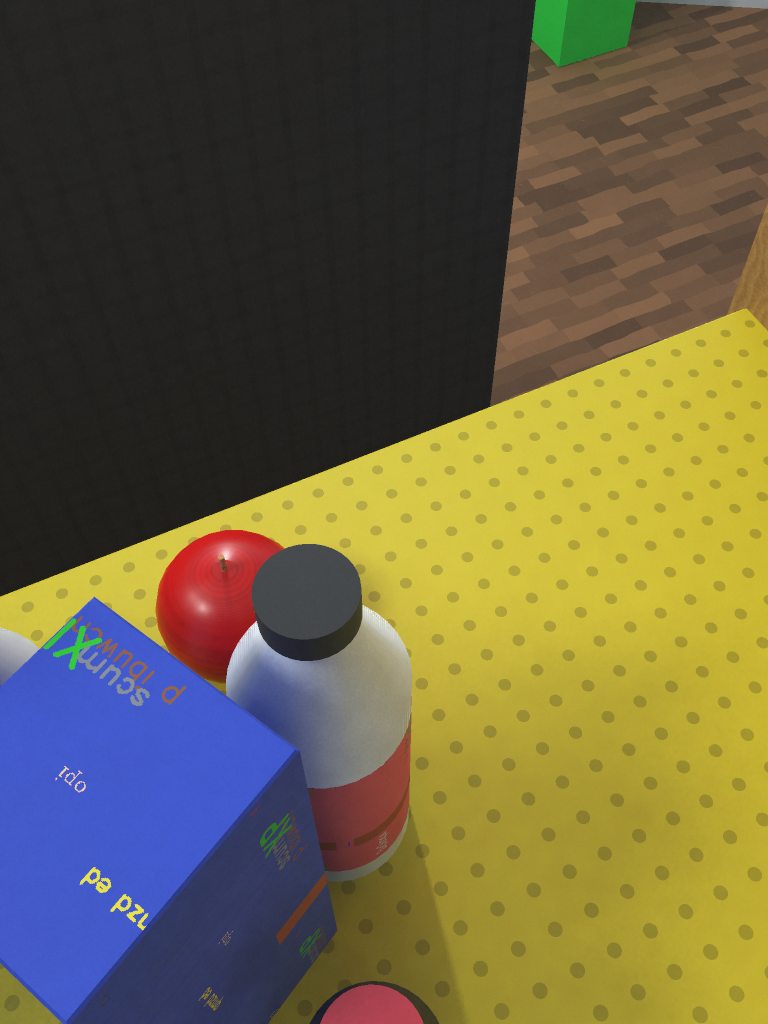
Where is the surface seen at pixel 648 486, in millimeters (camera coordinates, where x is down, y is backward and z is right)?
(-13, -529, 133)

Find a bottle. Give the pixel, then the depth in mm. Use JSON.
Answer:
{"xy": [332, 700], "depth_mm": 303}

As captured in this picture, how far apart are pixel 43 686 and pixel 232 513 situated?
26.4cm

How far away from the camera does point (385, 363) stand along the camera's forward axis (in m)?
0.945

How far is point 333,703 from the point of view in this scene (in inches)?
11.94

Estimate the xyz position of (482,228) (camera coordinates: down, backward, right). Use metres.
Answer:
(-0.234, -0.866, 0.081)

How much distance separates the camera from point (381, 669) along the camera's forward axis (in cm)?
31.3

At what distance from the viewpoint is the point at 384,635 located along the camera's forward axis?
1.054 ft

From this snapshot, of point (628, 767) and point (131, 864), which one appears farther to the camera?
point (628, 767)

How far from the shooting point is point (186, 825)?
9.54 inches

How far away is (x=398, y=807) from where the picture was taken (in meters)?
0.388

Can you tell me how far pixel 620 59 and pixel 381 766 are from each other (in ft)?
7.237

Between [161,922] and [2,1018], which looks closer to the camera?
[161,922]

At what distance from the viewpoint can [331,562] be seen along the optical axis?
29.1cm

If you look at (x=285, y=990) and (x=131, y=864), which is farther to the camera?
(x=285, y=990)

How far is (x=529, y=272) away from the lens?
1860 mm

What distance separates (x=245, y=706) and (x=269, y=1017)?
5.78 inches

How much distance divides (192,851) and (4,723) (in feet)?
0.192
